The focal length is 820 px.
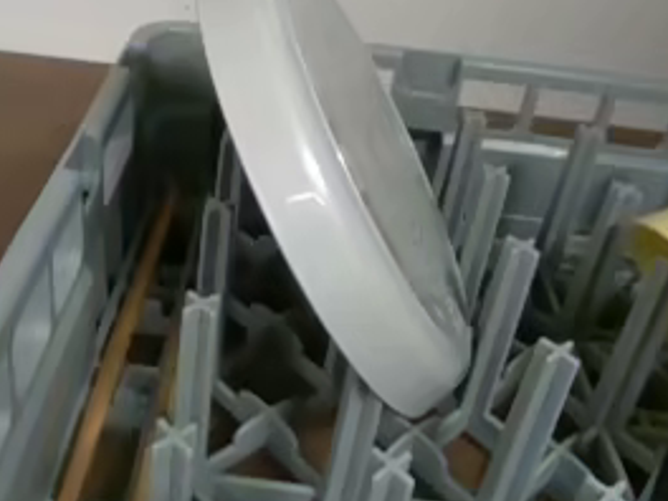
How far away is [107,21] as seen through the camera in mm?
591

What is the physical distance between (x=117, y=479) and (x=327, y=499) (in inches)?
2.98

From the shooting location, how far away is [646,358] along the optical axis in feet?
1.095

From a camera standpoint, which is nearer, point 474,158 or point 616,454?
point 616,454

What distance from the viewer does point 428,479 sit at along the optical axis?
31.6cm

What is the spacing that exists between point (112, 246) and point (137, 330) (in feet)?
0.122

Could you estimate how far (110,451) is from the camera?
12.03 inches

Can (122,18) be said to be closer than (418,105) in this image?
No

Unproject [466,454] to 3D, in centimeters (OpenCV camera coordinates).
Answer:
(5.1, 7.9, 34.1)

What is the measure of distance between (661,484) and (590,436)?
0.832ft

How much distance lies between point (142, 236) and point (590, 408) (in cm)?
21.5

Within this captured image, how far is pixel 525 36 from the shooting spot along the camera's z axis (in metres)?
0.608

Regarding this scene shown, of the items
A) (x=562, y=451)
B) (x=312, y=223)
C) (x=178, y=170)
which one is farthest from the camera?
(x=178, y=170)

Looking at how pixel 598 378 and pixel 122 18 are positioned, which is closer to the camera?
pixel 598 378

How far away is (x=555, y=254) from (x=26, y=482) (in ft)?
0.959

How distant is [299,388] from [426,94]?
0.175 metres

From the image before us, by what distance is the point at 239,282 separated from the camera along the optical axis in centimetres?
37.8

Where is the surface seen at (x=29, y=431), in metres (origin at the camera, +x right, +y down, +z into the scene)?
(-0.093, 0.055, 0.247)

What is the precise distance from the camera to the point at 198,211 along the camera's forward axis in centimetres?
42.4

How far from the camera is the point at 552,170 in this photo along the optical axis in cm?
45.5

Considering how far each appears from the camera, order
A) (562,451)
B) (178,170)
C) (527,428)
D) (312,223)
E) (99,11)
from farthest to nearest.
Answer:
(99,11) > (178,170) > (562,451) > (527,428) > (312,223)

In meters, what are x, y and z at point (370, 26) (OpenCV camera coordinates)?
(0.026, -0.166, 0.600)

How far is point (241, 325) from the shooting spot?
1.177ft
